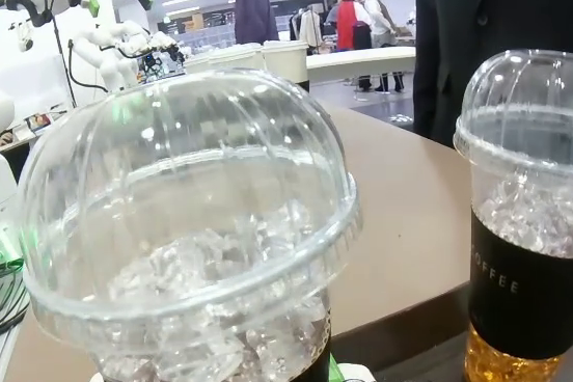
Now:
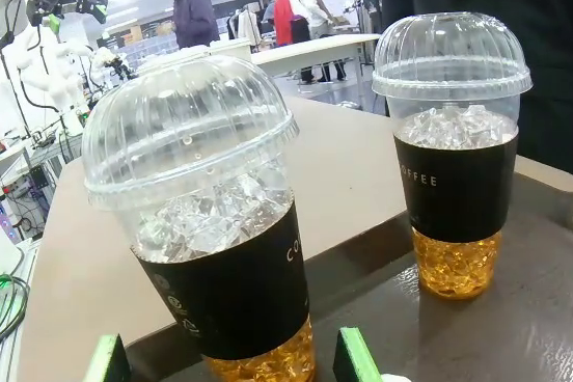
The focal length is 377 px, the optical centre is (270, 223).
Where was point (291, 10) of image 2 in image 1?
[354, 16]
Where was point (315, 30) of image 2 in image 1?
[376, 38]
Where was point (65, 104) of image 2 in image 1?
[116, 84]
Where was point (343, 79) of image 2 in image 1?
[400, 91]
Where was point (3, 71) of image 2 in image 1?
[56, 44]
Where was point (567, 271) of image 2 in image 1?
out of view
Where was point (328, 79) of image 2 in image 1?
[385, 89]
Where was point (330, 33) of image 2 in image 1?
[392, 43]
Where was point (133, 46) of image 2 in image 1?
[193, 33]
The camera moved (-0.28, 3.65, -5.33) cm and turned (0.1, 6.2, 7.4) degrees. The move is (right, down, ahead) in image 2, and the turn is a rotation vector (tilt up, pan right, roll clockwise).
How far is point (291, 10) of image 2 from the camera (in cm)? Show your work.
Same point in image 1: (354, 16)
Lens distortion: too large to triangulate
Estimated depth ≈ 535.3 cm
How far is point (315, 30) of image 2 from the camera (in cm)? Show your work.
Same point in image 1: (376, 38)
Lens distortion: too large to triangulate
Estimated depth ≈ 506.3 cm
